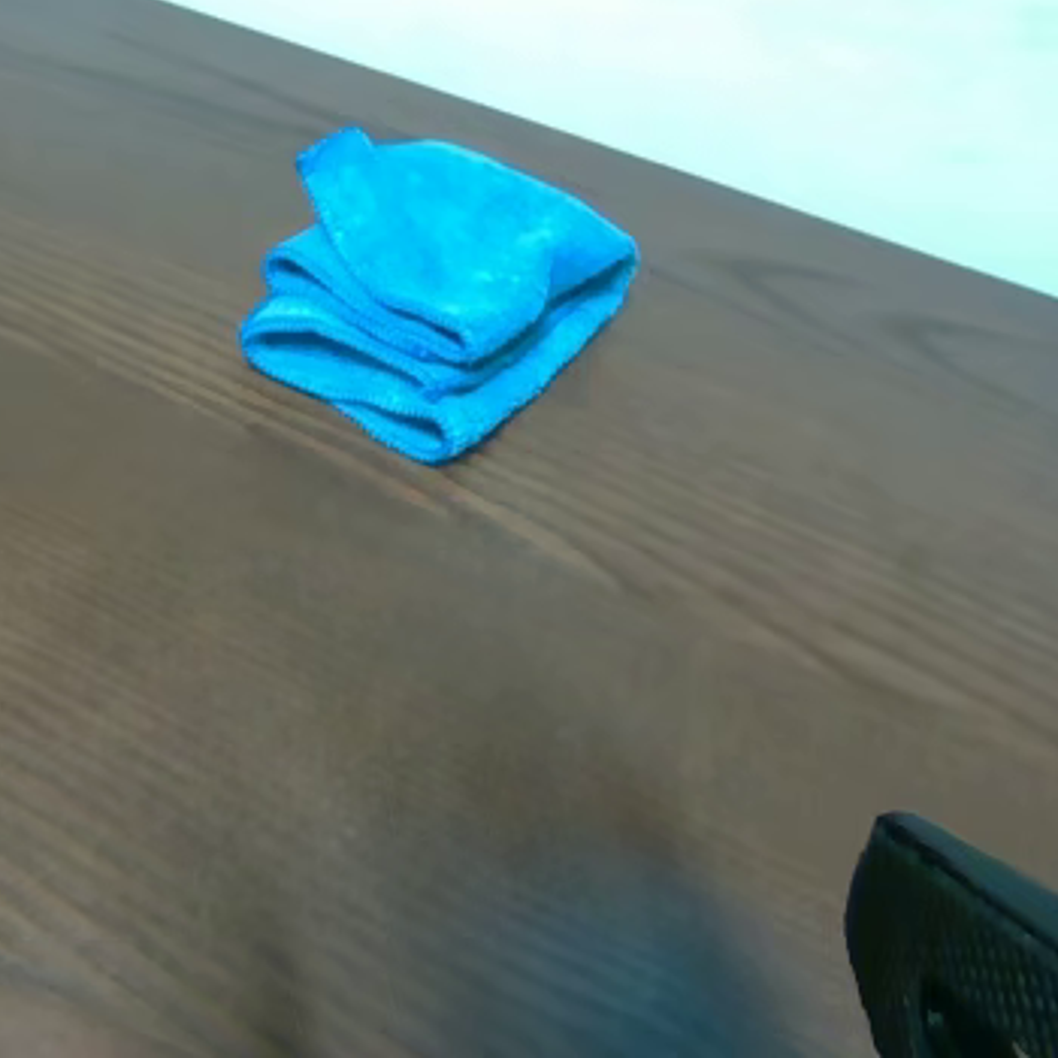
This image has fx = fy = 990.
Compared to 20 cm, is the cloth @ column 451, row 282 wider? no
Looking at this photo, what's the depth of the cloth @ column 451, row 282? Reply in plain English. Around 36.4 cm.
